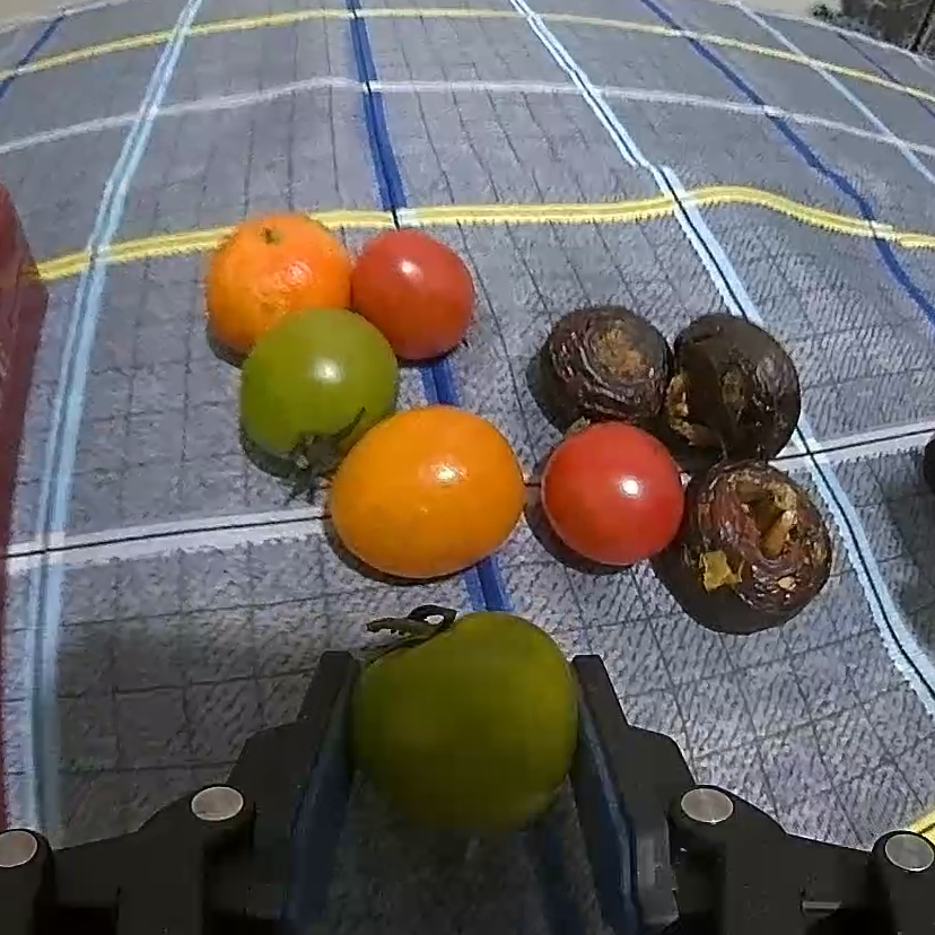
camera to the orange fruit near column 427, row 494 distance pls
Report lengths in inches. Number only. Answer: 5
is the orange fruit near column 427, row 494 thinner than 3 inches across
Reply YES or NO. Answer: YES.
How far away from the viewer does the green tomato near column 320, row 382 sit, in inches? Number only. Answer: 6
